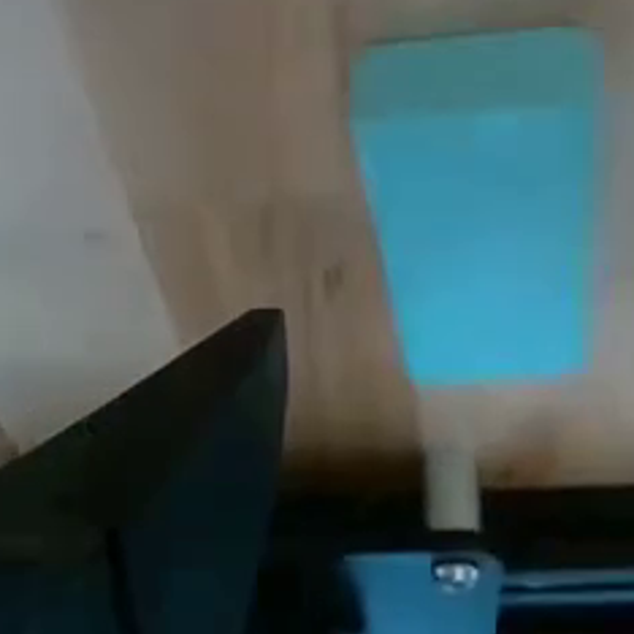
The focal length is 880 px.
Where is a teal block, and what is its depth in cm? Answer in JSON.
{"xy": [475, 107], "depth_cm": 11.2}
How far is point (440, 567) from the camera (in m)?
0.193
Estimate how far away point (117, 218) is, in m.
0.149
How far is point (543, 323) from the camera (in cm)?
14.4
